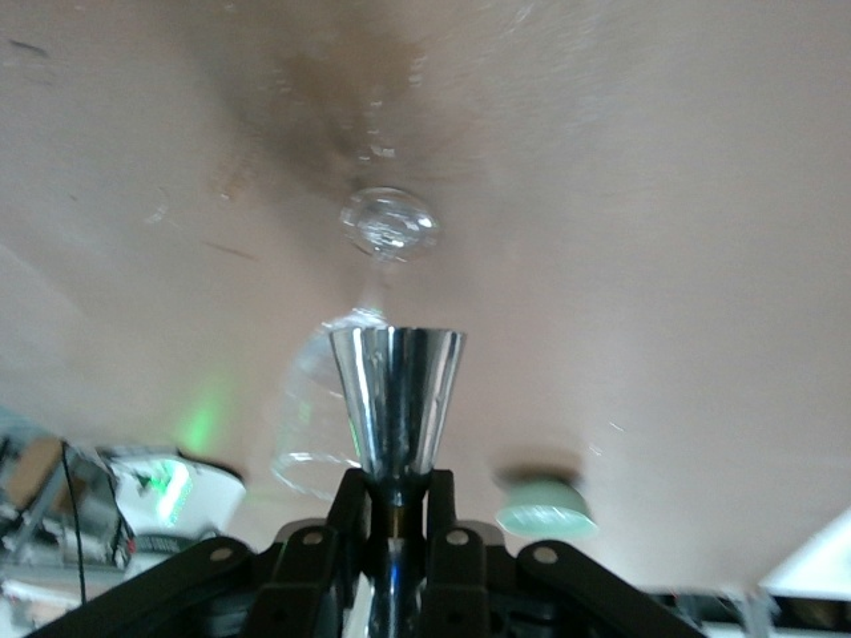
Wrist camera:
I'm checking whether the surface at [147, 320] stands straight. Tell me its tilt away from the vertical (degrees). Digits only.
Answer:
90
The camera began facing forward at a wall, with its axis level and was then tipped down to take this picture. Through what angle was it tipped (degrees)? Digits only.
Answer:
37
